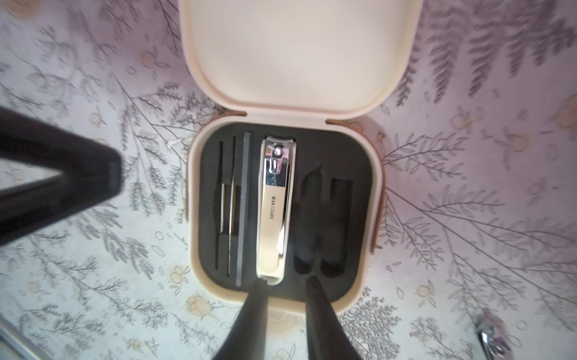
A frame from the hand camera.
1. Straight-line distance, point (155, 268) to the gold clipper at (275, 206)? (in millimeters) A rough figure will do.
111
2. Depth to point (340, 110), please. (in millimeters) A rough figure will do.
105
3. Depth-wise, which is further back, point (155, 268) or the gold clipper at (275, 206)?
point (155, 268)
